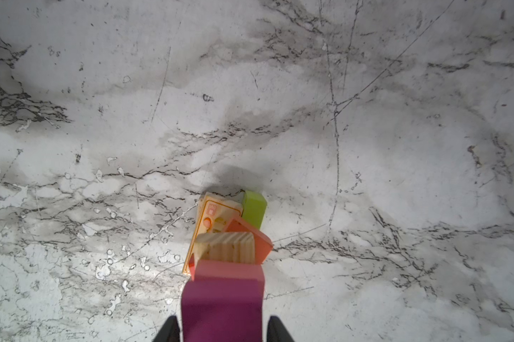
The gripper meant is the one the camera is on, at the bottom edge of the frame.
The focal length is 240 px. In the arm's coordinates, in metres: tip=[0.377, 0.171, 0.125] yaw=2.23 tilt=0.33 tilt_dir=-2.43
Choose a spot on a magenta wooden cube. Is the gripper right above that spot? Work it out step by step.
Magenta wooden cube: pixel (219, 303)
Where the gripper would land: (222, 330)
Gap right in the image ≈ -0.001 m
Gap up in the image ≈ 0.015 m
Image right, in the arm's axes = (cos(yaw), sin(yaw)) = (cos(2.23), sin(2.23)) = (-0.612, 0.790)
Image up, in the arm's axes = (-sin(yaw), cos(yaw)) = (-0.790, -0.612)
Move = gap right × image right + gap up × image up = -0.001 × (-0.612, 0.790) + 0.015 × (-0.790, -0.612) = (-0.011, -0.010) m
Goal = tip + move = (0.377, 0.171) + (-0.011, -0.010) = (0.366, 0.161) m
Length of the move = √((-0.011)² + (-0.010)²) = 0.015 m
Lined up (within 0.02 m)? 0.015 < 0.02, so yes
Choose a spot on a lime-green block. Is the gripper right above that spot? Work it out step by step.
Lime-green block: pixel (255, 204)
Where the gripper would land: (222, 330)
Gap right in the image ≈ 0.022 m
Gap up in the image ≈ 0.033 m
Image right, in the arm's axes = (cos(yaw), sin(yaw)) = (cos(2.23), sin(2.23)) = (-0.612, 0.790)
Image up, in the arm's axes = (-sin(yaw), cos(yaw)) = (-0.790, -0.612)
Move = gap right × image right + gap up × image up = 0.022 × (-0.612, 0.790) + 0.033 × (-0.790, -0.612) = (-0.040, -0.003) m
Goal = tip + move = (0.377, 0.171) + (-0.040, -0.003) = (0.337, 0.168) m
Length of the move = √((-0.040)² + (-0.003)²) = 0.040 m
Lined up (within 0.02 m)? 0.040 ≥ 0.02, so no
